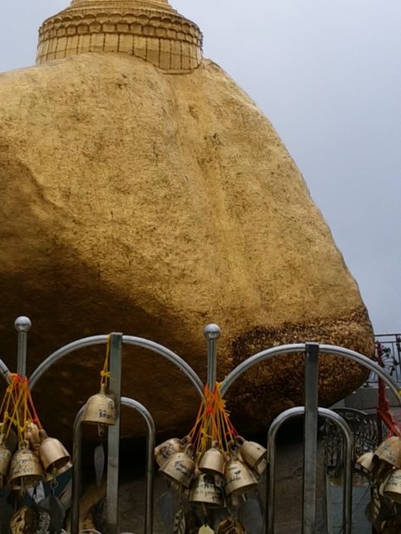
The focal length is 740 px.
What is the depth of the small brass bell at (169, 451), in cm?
237.1
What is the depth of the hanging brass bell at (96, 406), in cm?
229.5
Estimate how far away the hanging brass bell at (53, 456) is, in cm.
226.6
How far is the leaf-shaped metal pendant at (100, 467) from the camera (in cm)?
255.9
